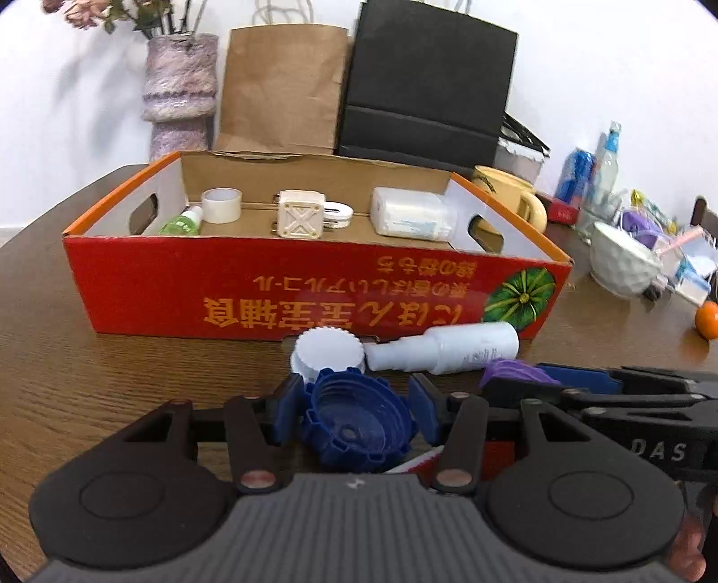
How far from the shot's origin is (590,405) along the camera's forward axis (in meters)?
0.103

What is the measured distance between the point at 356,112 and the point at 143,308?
420 millimetres

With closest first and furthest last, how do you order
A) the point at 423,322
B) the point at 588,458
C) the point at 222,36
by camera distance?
the point at 588,458 → the point at 423,322 → the point at 222,36

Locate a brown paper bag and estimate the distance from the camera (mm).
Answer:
[281,90], 452 mm

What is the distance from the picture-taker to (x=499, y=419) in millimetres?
91

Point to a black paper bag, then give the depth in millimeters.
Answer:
[426, 90], 432 millimeters

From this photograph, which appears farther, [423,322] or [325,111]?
[325,111]

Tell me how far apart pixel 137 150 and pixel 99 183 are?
0.528ft

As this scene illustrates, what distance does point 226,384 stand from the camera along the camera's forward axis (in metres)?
0.167

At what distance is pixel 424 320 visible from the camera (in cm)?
20.8

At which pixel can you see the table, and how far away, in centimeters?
(90, 381), 14.4 centimeters

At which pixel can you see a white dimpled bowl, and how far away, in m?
[624, 265], 0.319 m

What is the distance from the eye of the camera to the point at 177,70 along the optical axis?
365 millimetres

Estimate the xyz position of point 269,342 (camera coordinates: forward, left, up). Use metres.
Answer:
(0.199, 0.054, -0.027)

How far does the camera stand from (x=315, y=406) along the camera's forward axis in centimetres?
13.2

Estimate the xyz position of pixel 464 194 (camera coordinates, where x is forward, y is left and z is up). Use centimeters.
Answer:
(35.4, -12.0, 11.8)

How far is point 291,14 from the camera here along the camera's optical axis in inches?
16.47

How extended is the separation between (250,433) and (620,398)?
0.432 ft

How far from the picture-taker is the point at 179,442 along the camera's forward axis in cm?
7.1

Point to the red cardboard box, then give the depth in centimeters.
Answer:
(180, 287), 16.4 centimeters

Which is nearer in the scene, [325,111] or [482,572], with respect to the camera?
[482,572]

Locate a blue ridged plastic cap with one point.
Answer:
(357, 422)

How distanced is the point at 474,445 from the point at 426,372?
122 millimetres
